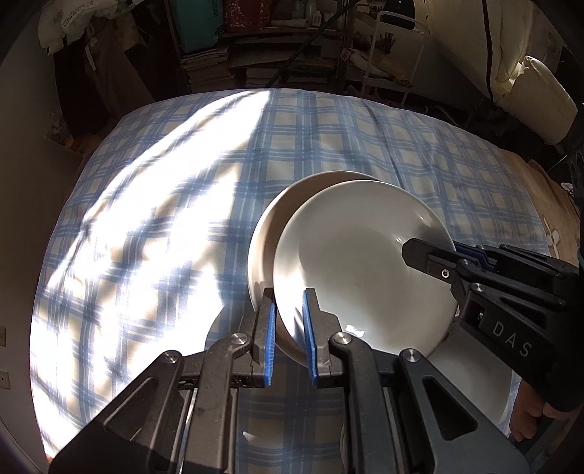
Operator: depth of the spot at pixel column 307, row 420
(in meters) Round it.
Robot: 0.14 meters
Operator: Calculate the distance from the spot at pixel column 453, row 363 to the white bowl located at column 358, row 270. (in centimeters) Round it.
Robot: 15 centimeters
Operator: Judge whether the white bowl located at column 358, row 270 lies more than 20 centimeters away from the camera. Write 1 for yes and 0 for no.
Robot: 0
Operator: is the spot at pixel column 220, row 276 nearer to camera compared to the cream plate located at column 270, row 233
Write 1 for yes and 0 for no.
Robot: 0
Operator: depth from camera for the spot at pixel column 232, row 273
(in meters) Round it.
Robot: 0.19 meters
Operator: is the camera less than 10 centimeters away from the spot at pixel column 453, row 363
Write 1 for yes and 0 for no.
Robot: 0
